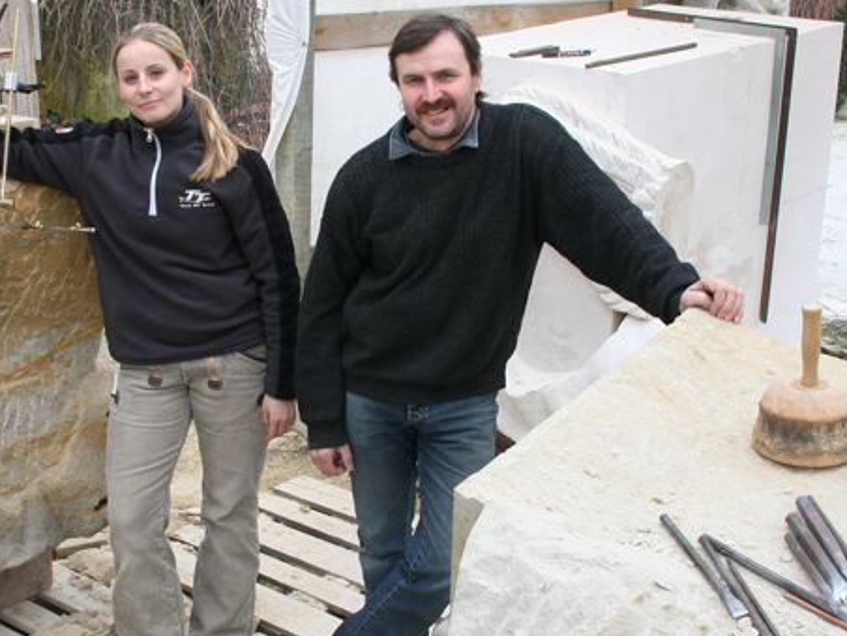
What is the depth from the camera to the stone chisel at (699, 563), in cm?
187.7
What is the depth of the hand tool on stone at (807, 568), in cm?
189.1
